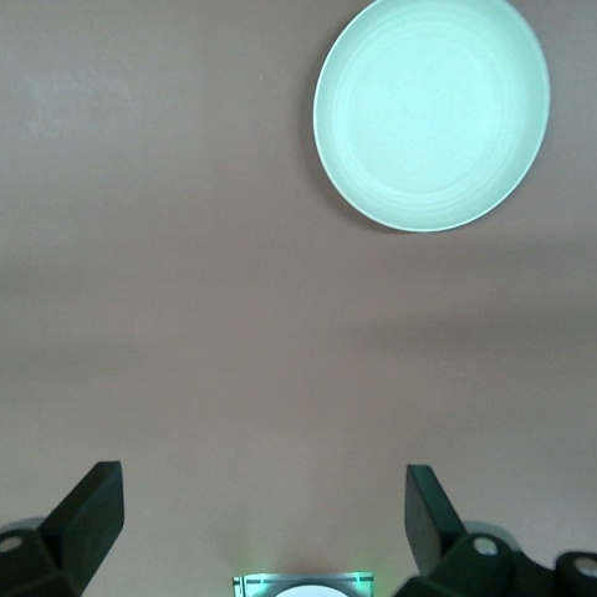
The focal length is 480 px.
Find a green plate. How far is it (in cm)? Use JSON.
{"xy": [430, 100], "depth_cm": 47.8}
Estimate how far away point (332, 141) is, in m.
0.483
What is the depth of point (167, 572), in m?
0.664
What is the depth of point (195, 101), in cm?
48.1
